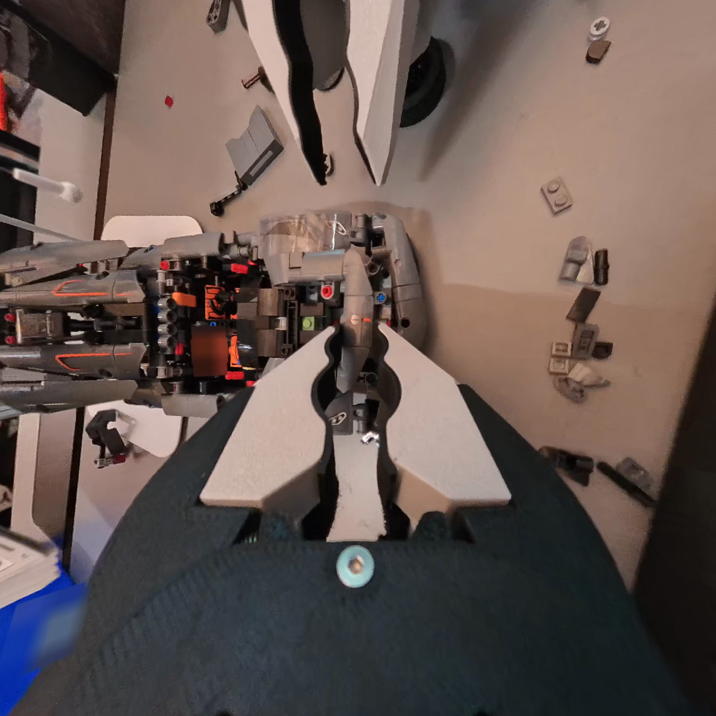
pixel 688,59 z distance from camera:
13.1 centimetres
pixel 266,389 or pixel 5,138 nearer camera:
Pixel 266,389
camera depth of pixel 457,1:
17.3 centimetres
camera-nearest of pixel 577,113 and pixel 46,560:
Pixel 577,113
